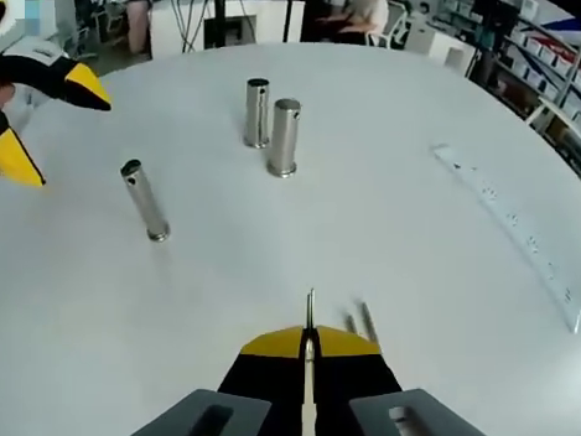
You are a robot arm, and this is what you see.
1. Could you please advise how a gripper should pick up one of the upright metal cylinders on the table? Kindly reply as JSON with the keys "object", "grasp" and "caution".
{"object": "upright metal cylinder", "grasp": "close the fingers around the sides of the shaft and lift straight up", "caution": "the metal is smooth, so grip firmly and avoid knocking over anything nearby"}
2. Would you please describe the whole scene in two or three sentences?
A gripper with black and yellow fingertips reaches over a pale, rounded tabletop, holding a thin metal piece. Three shiny metal cylinders stand on the table, a clear strip lies to the right, and another black and yellow gripper appears at the upper left. Behind the table is a busy room with furniture, shelves and a person partly in view.
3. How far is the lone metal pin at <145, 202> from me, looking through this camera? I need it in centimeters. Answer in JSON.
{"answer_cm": 14.6}
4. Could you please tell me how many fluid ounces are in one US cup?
8 US fluid ounces
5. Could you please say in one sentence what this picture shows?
The picture shows a close-up view from a gripper working over a pale table with several metal pins on it.
